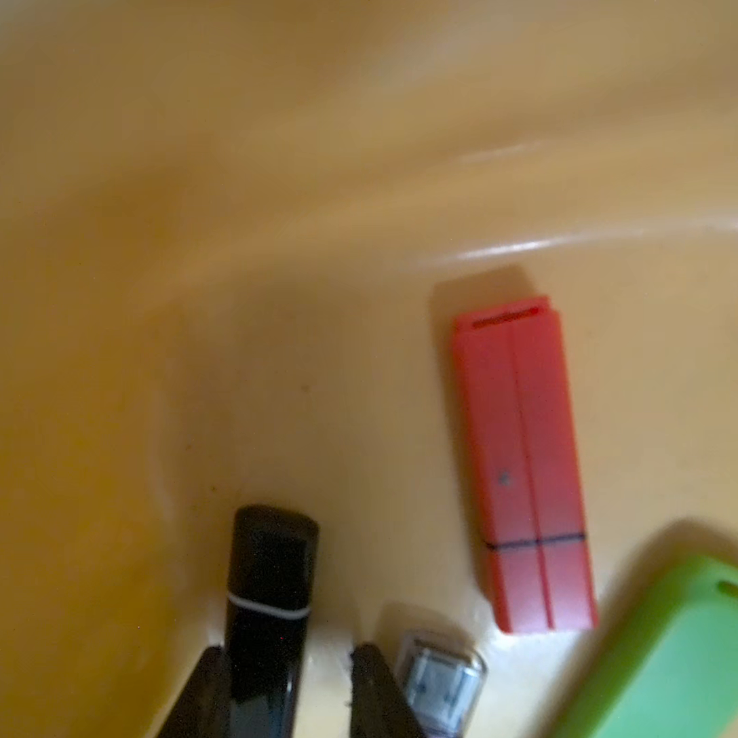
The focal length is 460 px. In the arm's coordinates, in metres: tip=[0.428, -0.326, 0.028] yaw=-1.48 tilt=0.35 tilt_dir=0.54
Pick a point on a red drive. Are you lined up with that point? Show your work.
Red drive: pixel (522, 459)
Going straight down, the gripper lands at: (304, 665)
Error right in the image ~ 0.039 m
Error up in the image ~ 0.044 m
Image right, in the arm's axes = (cos(yaw), sin(yaw)) = (cos(-1.48), sin(-1.48)) = (0.091, -0.996)
Image up, in the arm's axes = (-sin(yaw), cos(yaw)) = (0.996, 0.091)
Move = error right * image right + error up * image up = 0.039 * (0.091, -0.996) + 0.044 * (0.996, 0.091) = (0.047, -0.035) m
Target = tip + move = (0.428, -0.326) + (0.047, -0.035) = (0.475, -0.361) m
Length of the move = sqrt(0.047**2 + (-0.035)**2) = 0.059 m
Lined up (within 0.02 m)? 0.059 >= 0.02, so no
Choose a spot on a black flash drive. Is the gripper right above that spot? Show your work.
Black flash drive: pixel (271, 564)
Going straight down, the gripper lands at: (304, 665)
Error right in the image ~ -0.007 m
Error up in the image ~ 0.022 m
Image right, in the arm's axes = (cos(yaw), sin(yaw)) = (cos(-1.48), sin(-1.48)) = (0.091, -0.996)
Image up, in the arm's axes = (-sin(yaw), cos(yaw)) = (0.996, 0.091)
Move = error right * image right + error up * image up = -0.007 * (0.091, -0.996) + 0.022 * (0.996, 0.091) = (0.021, 0.009) m
Target = tip + move = (0.428, -0.326) + (0.021, 0.009) = (0.449, -0.317) m
Length of the move = sqrt(0.021**2 + 0.009**2) = 0.023 m
Lined up (within 0.02 m)? 0.023 >= 0.02, so no
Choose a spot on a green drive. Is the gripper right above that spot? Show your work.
Green drive: pixel (668, 676)
Going straight down, the gripper lands at: (304, 665)
Error right in the image ~ 0.066 m
Error up in the image ~ 0.008 m, after correcting for the viewing angle (in raw pixels, the point is below the landing spot)
Image right, in the arm's axes = (cos(yaw), sin(yaw)) = (cos(-1.48), sin(-1.48)) = (0.091, -0.996)
Image up, in the arm's axes = (-sin(yaw), cos(yaw)) = (0.996, 0.091)
Move = error right * image right + error up * image up = 0.066 * (0.091, -0.996) + 0.008 * (0.996, 0.091) = (0.014, -0.065) m
Target = tip + move = (0.428, -0.326) + (0.014, -0.065) = (0.442, -0.391) m
Length of the move = sqrt(0.014**2 + (-0.065)**2) = 0.066 m
Lined up (within 0.02 m)? 0.066 >= 0.02, so no
